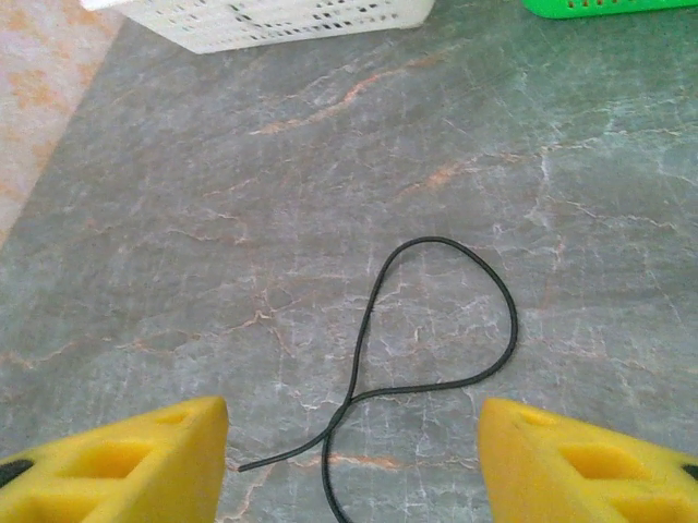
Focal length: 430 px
> The spot at pixel <327, 391> further away than the spot at pixel <422, 38>?
[1] Yes [2] No
2
> Which is farther out, the spot at pixel <339, 205> or the spot at pixel <408, 330>?
[1] the spot at pixel <408, 330> [2] the spot at pixel <339, 205>
2
> which one is more distant the spot at pixel <291, 37> or the spot at pixel <105, 89>
[1] the spot at pixel <105, 89> [2] the spot at pixel <291, 37>
1
> Judge whether the spot at pixel <384, 233> lies more than 10 centimetres away from the camera.
[1] No [2] Yes
2
> Any idea how far the spot at pixel <384, 233> is from the spot at pixel <422, 38>?
[1] 15.7 centimetres [2] 9.0 centimetres
1
